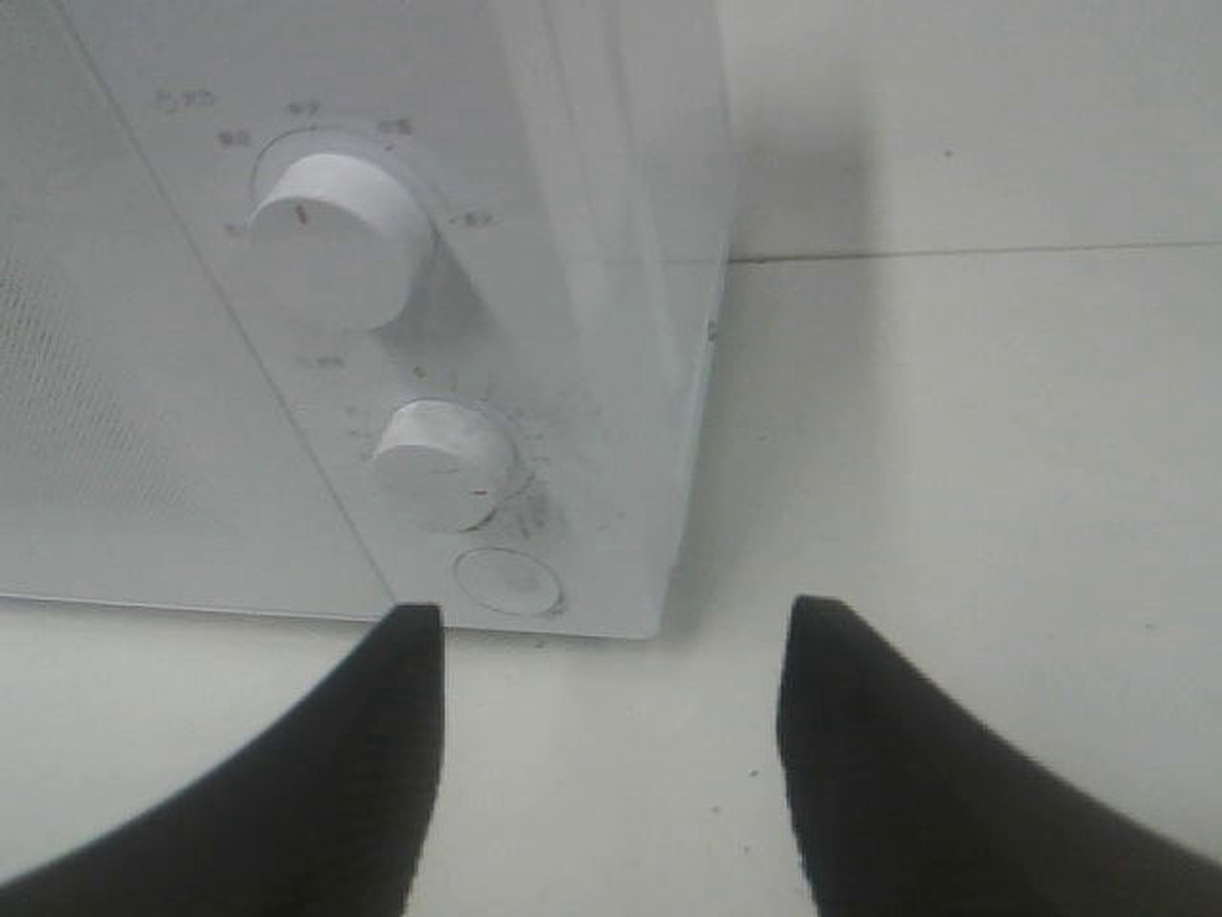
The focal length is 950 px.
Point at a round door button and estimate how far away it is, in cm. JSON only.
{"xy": [510, 579], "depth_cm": 30.9}
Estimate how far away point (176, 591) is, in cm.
35.6
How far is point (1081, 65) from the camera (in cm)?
60.2
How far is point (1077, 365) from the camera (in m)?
0.414
